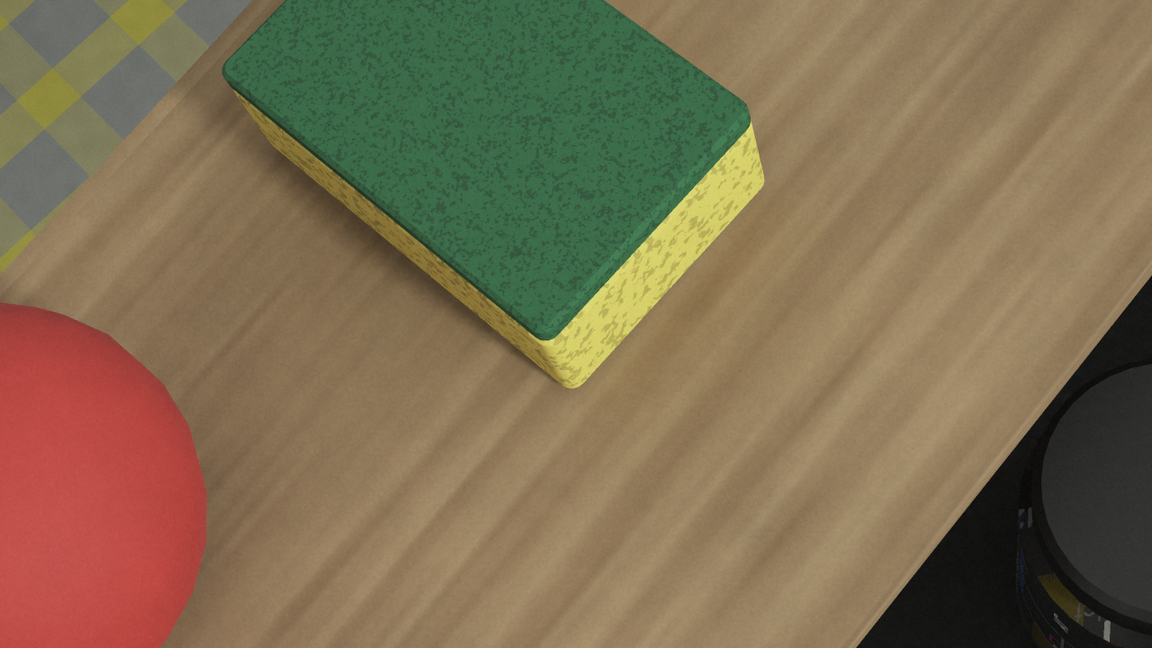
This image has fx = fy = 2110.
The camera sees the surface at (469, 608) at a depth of forty-three centimetres.
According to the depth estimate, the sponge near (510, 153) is forty-two centimetres from the camera.
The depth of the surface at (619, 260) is forty-one centimetres.
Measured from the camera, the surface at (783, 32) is forty-six centimetres away.
